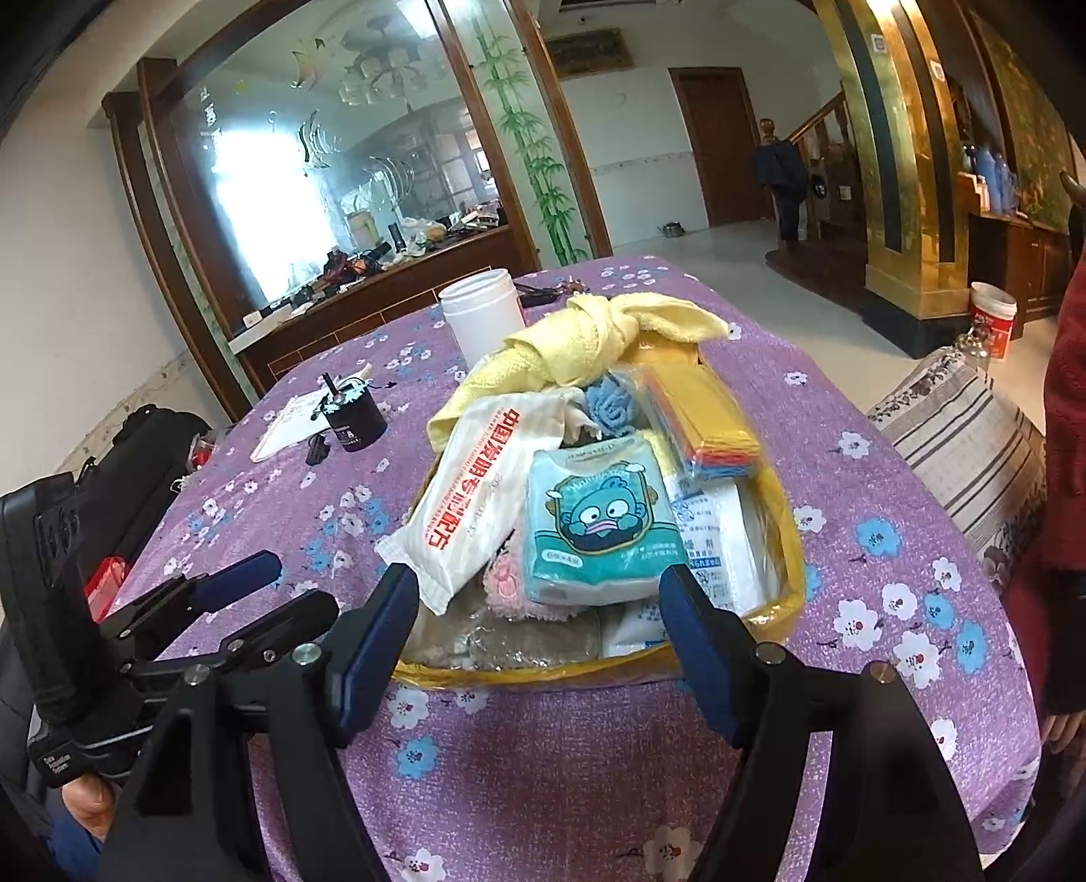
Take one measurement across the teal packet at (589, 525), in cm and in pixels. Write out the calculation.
True size ≈ 5.3 cm
Endpoints: (526, 536), (672, 511)
Size in pixels = √((672 − 526)² + (536 − 511)²) = 148 px
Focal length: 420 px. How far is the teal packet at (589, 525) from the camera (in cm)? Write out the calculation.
Depth = focal length × true size / size in pixels = 420 × 5.3 / 148 = 15.0 cm
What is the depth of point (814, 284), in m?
2.086
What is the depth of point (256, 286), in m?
1.425
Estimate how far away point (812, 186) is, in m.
2.299
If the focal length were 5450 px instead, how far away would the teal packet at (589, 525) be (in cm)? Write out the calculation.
Depth = focal length × true size / size in pixels = 5450 × 5.3 / 148 = 195.2 cm
